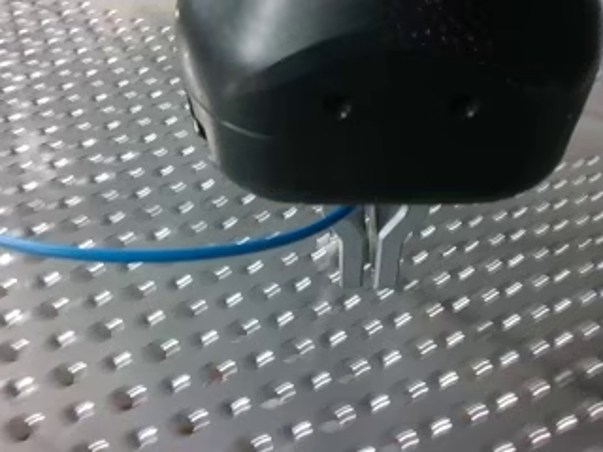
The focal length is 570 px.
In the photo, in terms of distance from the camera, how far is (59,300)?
199mm

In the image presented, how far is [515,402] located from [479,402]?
0.01 metres

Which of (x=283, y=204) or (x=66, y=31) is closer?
(x=283, y=204)

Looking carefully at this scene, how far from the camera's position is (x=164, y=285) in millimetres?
210

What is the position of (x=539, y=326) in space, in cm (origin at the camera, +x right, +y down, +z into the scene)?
(9.3, 3.9, 21.9)

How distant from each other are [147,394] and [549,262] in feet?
0.58

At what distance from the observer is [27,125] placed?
276mm

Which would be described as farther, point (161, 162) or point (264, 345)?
point (161, 162)

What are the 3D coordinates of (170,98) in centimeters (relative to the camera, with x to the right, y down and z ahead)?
(-7.1, -6.9, 31.5)

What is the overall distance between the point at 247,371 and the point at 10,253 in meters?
0.10

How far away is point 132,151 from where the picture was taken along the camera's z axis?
27.2 cm

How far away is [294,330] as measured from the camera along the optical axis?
202mm

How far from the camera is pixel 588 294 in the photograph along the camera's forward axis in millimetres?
238

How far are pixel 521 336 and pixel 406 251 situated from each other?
0.06m

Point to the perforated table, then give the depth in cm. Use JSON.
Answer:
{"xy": [153, 375], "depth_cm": 18.0}

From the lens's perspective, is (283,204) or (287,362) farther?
(283,204)

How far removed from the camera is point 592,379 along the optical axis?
20.3 centimetres

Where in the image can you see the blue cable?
(108, 253)

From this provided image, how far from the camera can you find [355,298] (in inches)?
8.59
